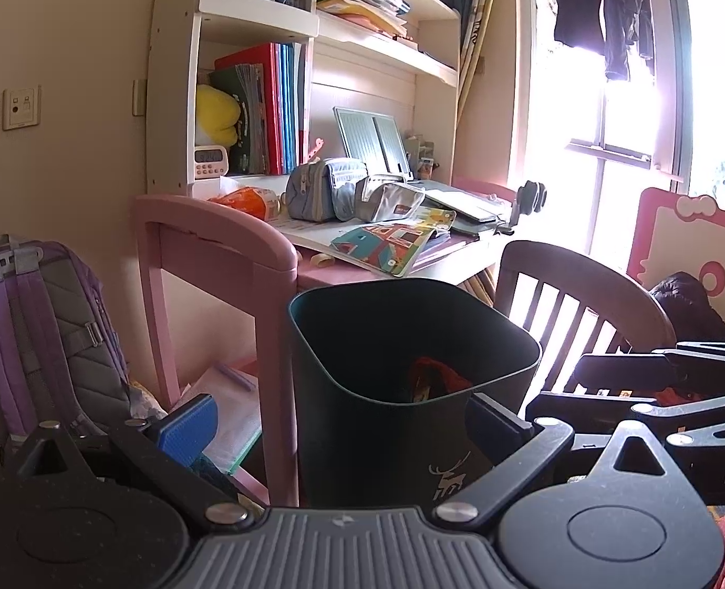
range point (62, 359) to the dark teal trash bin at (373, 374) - 52.9 cm.
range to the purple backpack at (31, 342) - 50.4 cm.
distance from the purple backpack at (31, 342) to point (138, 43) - 65.0 cm.
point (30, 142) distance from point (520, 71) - 160.1 cm.
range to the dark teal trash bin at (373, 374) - 52.4 cm.
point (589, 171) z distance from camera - 252.9 cm.
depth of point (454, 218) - 81.8 cm.
